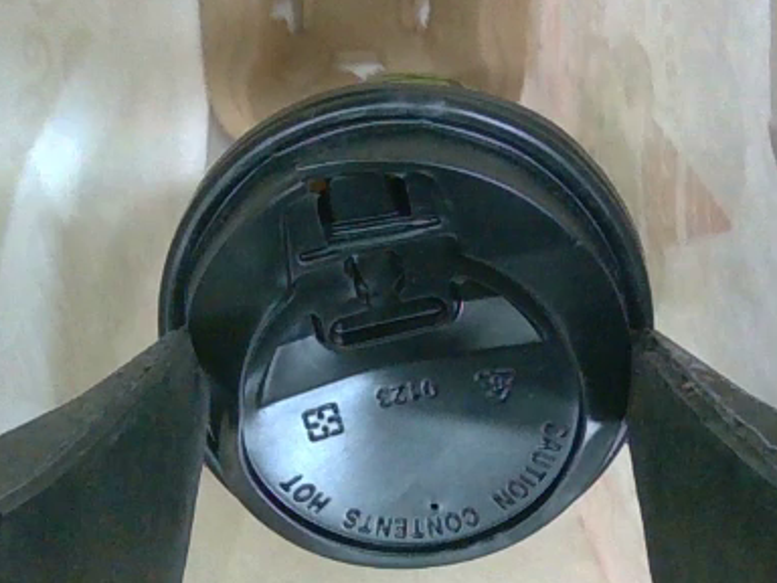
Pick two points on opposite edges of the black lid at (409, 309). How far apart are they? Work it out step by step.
Physical size ≈ 8.2 cm
Opposite edges: (332, 95), (496, 548)
Size in the image = sqrt((496 - 332)^2 + (548 - 95)^2) = 482 px
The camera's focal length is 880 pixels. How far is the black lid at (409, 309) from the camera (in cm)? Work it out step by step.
Depth = focal length * physical size / size in the image = 880 * 8.2 / 482 = 15.0 cm
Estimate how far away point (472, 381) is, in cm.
14.5
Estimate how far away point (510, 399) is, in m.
0.15
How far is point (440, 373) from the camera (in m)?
0.14
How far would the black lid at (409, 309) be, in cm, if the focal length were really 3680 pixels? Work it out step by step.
Depth = focal length * physical size / size in the image = 3680 * 8.2 / 482 = 62.6 cm
